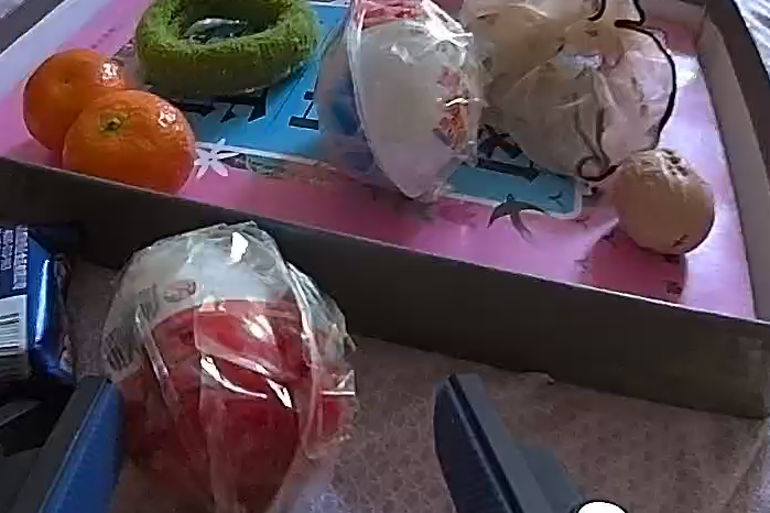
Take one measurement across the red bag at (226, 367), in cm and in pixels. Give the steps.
True size ≈ 5.8 cm
Edge pixels: (152, 247), (306, 495)
Size in the image = √((306 - 152)² + (495 - 247)²) = 292 px
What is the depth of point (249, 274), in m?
0.130
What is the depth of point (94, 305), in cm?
18.8
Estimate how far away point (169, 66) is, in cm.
24.7
